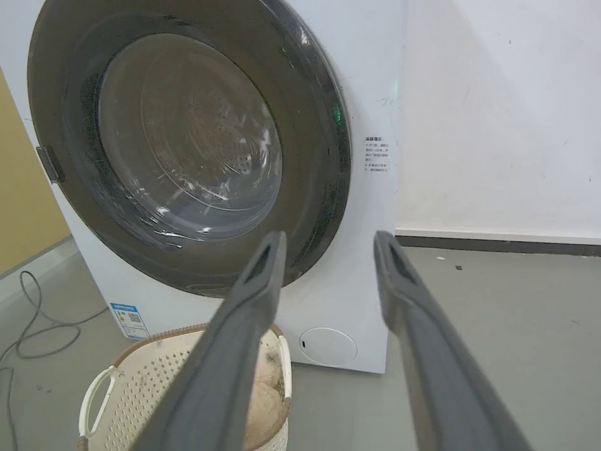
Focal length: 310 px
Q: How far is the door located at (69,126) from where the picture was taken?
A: Approx. 19.2in.
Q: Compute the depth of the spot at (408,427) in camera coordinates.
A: Approx. 20.8in.
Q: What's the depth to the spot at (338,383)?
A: Approx. 25.1in.
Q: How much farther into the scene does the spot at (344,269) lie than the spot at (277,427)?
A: Approx. 3.2in.
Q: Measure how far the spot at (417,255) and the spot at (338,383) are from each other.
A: Approx. 20.7in.
